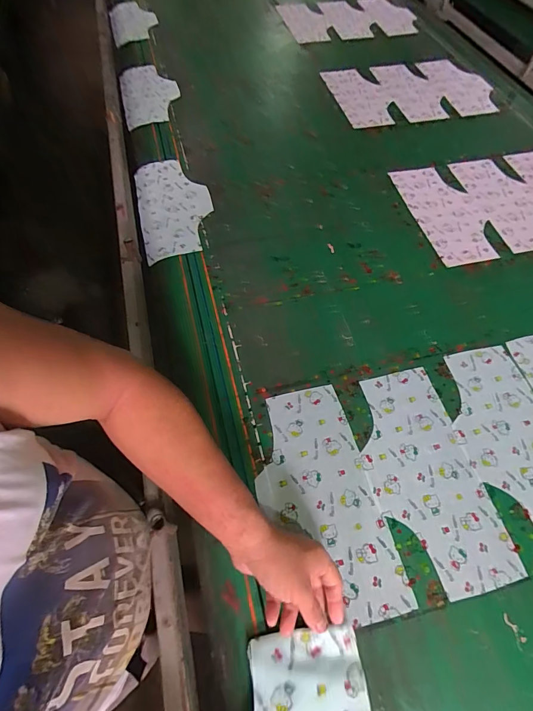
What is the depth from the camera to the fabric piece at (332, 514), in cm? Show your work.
Edges: (277, 395), (366, 625)
Physical span parallel to the image plane ≈ 36.0 cm
Span in the image = √((366 − 277)² + (625 − 395)²) = 247 px
Focal length ≈ 370 px
Distance = focal length × physical span ÷ span in the image = 370 × 36.0 ÷ 247 = 53.9 cm
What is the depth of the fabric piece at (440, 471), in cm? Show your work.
Edges: (372, 378), (481, 594)
Physical span parallel to the image plane ≈ 36.7 cm
Span in the image = √((481 − 372)² + (594 − 378)²) = 242 px
Distance = focal length × physical span ÷ span in the image = 370 × 36.7 ÷ 242 = 56.1 cm
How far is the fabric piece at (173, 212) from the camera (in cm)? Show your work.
Edges: (172, 160), (172, 257)
Physical span parallel to the image plane ≈ 22.8 cm
Span in the image = 257 − 160 = 97 px
Distance = focal length × physical span ÷ span in the image = 370 × 22.8 ÷ 97 = 87.0 cm
